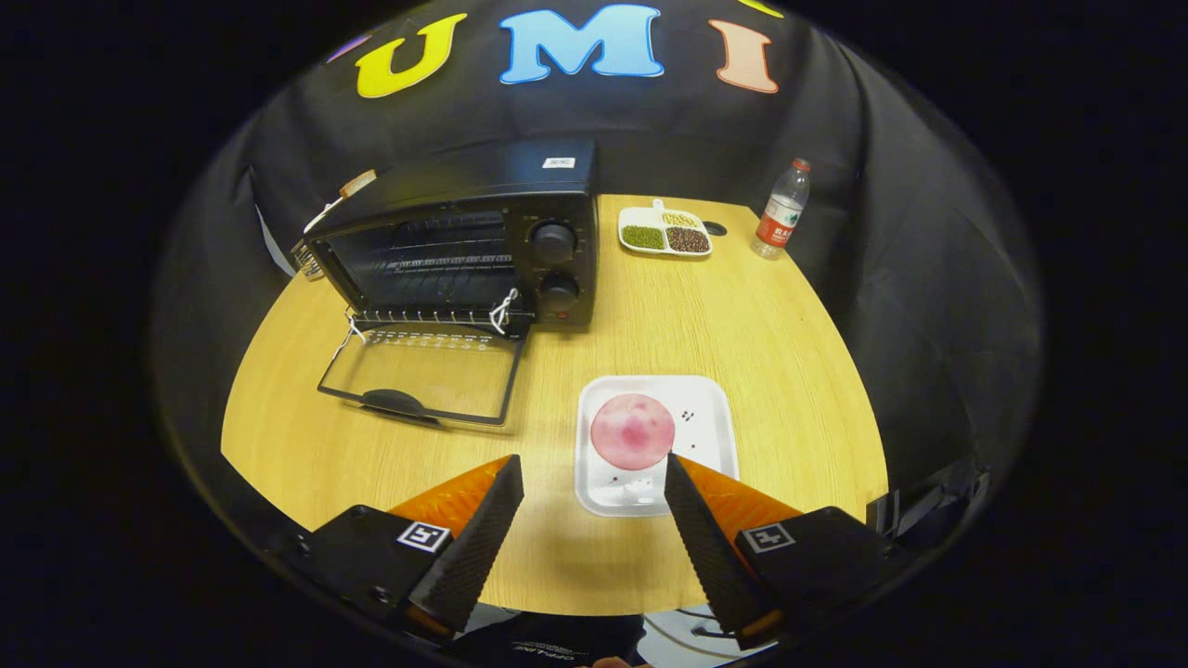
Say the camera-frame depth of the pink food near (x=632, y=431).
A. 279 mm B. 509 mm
A

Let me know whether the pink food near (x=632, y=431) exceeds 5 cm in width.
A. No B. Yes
B

